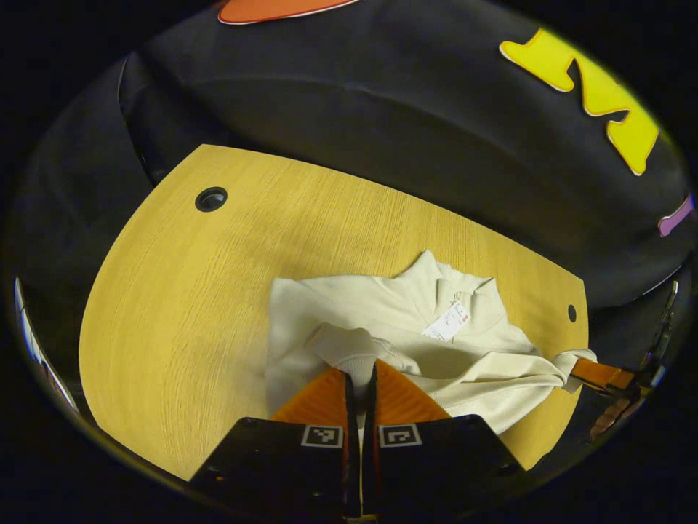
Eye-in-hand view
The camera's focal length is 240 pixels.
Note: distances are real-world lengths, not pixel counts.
How far off is the spot at (187, 316) from the spot at (227, 286)? A rough figure will do. Write numbers in words.
Three inches.
Is the spot at (201, 205) more distant from the camera than 9 inches?
Yes.
How far is the spot at (266, 284) located from the spot at (218, 421)? A rough figure will do. Write numbers in words.
Nine inches.
what depth is the spot at (266, 284) at
A rough figure will do. Write numbers in words.
Twelve inches.
For this image, determine the depth of the spot at (218, 421). A rough figure will do. Write numbers in words.
Eight inches.
Could you estimate how far the spot at (227, 286) is from the camera? A rough figure will do. Write numbers in words.
Twelve inches.
